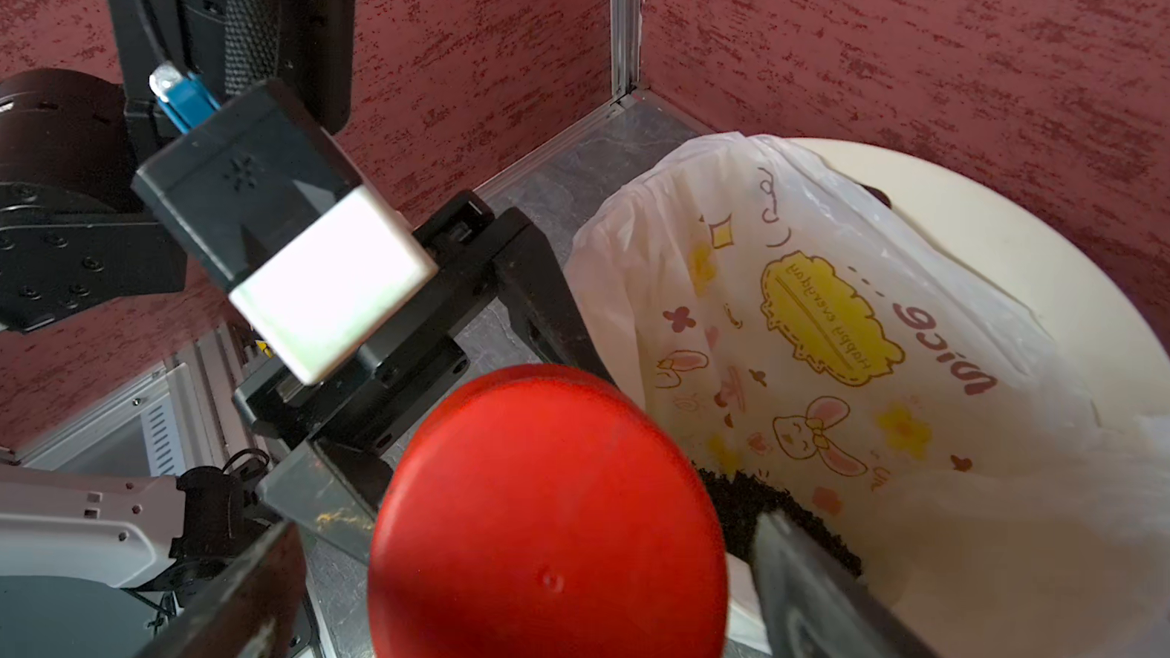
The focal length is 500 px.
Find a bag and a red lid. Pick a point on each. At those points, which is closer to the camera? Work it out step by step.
Bag: at (836, 366), depth ≈ 36.1 cm
Red lid: at (549, 561), depth ≈ 8.7 cm
Depths: 8.7 < 36.1
Closer: red lid
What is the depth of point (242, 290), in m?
0.084
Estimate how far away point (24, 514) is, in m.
0.315
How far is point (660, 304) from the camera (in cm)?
33.5
